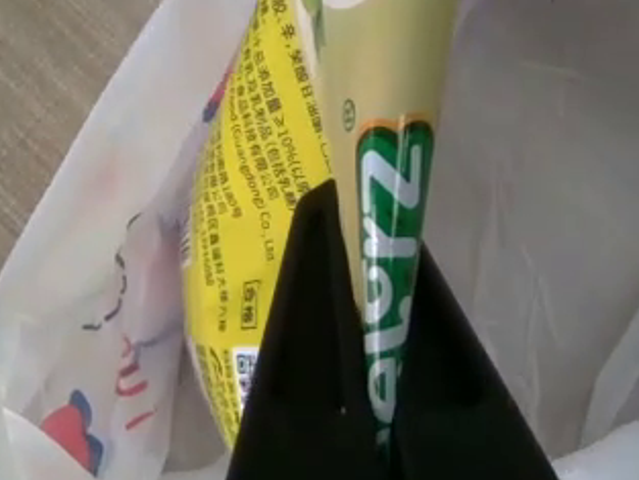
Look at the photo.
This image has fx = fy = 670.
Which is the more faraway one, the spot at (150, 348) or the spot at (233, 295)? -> The spot at (150, 348)
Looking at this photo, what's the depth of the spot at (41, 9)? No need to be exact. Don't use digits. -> Twenty-three centimetres
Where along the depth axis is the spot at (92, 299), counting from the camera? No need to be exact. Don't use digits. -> Twenty-two centimetres
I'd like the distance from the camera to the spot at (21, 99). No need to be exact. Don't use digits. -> Twenty-three centimetres
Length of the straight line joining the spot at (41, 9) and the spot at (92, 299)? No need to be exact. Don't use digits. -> Ten centimetres
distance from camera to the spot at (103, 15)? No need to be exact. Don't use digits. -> Twenty-three centimetres
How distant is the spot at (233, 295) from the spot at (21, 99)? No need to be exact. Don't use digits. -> Thirteen centimetres
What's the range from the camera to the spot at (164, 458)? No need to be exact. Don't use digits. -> Twenty-five centimetres
